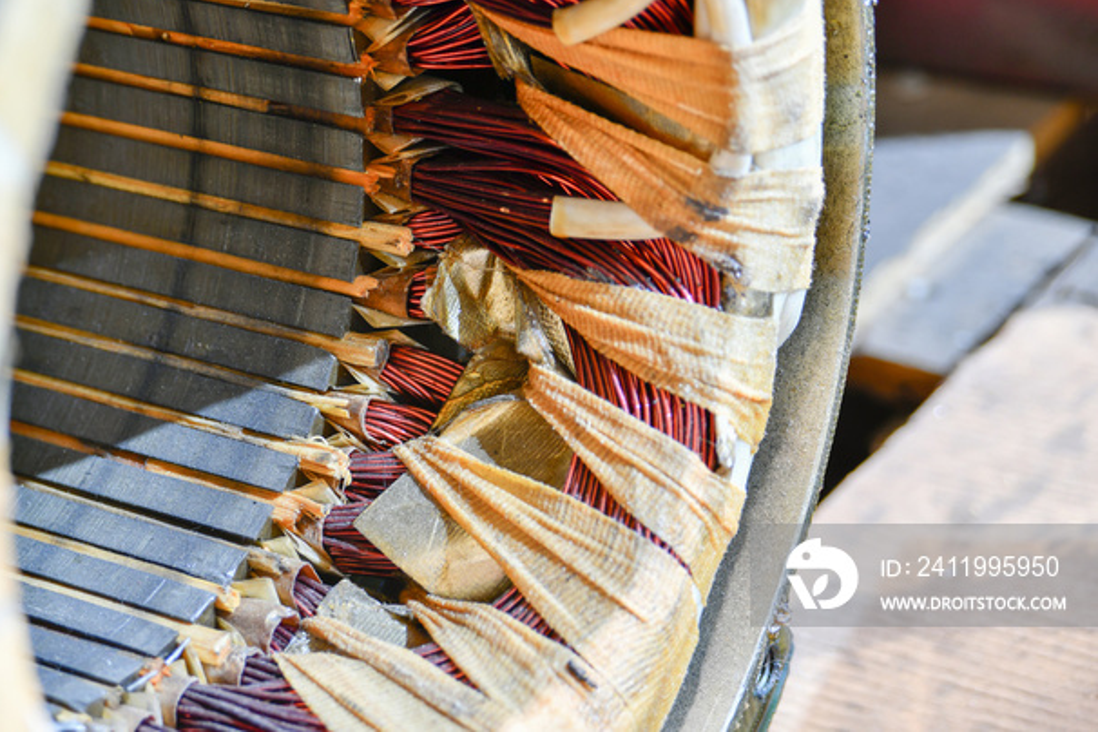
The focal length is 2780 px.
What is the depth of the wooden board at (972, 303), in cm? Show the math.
Edge pixels: (863, 387), (1065, 213)
Real size ≈ 9.5 cm
Size in pixels = √((1065 - 863)² + (387 - 213)²) = 267 px
Distance = focal length · real size / size in pixels = 2780 · 9.5 / 267 = 98.9 cm
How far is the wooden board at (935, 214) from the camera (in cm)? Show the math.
Edge pixels: (857, 311), (1034, 149)
Real size ≈ 9.6 cm
Size in pixels = √((1034 - 857)² + (311 - 149)²) = 240 px
Distance = focal length · real size / size in pixels = 2780 · 9.6 / 240 = 111.2 cm
